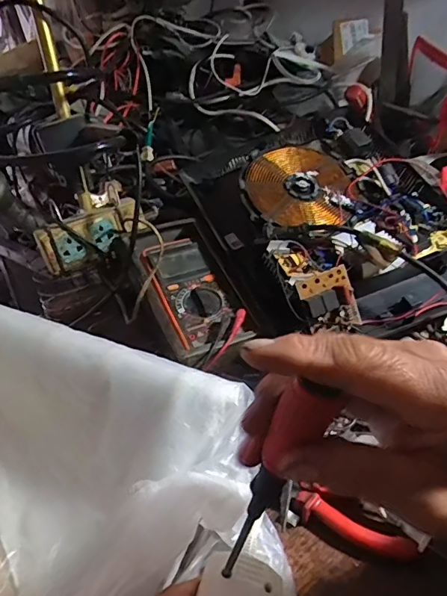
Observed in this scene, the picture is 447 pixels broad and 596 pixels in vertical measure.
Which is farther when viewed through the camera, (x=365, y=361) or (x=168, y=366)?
(x=168, y=366)

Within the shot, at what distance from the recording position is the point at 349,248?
1.714 feet

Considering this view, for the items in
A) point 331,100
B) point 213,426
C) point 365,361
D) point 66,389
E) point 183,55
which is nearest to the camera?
point 365,361

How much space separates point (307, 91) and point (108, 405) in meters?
0.794

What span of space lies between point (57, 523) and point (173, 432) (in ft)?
0.337

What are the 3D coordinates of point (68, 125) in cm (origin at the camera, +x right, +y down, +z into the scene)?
(-18.9, -21.0, 56.2)

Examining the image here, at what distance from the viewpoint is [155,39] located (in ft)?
3.460

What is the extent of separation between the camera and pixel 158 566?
281mm

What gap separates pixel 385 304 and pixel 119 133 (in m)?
0.354

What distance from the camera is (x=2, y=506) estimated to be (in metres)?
0.342

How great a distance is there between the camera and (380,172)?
2.153 ft

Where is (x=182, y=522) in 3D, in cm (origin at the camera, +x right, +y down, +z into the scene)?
(-2.5, 13.6, 27.8)

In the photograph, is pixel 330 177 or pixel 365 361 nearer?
pixel 365 361

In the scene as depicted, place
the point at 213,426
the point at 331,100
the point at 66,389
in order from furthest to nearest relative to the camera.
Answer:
the point at 331,100 > the point at 66,389 > the point at 213,426

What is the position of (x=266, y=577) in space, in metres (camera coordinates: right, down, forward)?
(0.027, 0.174, 0.286)

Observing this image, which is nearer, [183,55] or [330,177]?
[330,177]

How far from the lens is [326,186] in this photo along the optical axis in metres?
0.631

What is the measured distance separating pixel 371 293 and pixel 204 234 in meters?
0.223

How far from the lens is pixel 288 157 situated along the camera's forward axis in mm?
641

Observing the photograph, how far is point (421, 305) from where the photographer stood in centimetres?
51.1

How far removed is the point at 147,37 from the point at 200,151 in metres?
0.349

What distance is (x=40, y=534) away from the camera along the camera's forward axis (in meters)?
0.319

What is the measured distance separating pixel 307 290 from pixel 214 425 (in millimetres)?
211
